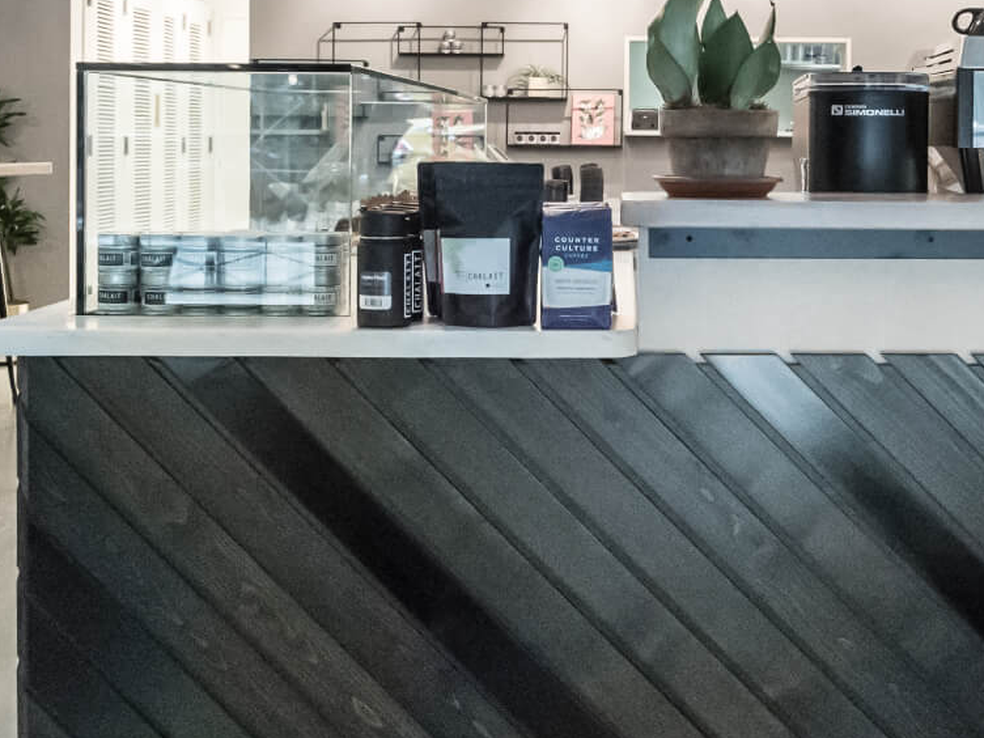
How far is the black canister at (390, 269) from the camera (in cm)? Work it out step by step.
Opposite edges: (390, 196), (390, 327)
Real span ≈ 19.7 cm
Apparent span = 327 - 196 = 131 px
Focal length ≈ 1420 px
Depth = focal length × real span / apparent span = 1420 × 19.7 / 131 = 213.5 cm
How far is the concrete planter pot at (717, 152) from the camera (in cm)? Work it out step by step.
Opposite edges: (657, 179), (778, 180)
Real span ≈ 18.8 cm
Apparent span = √((778 - 657)² + (180 - 179)²) = 121 px
Depth = focal length × real span / apparent span = 1420 × 18.8 / 121 = 220.6 cm
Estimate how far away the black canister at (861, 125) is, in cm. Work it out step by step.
Opposite edges: (795, 136), (928, 135)
Real span ≈ 22.3 cm
Apparent span = √((928 - 795)² + (136 - 135)²) = 133 px
Depth = focal length × real span / apparent span = 1420 × 22.3 / 133 = 238.1 cm
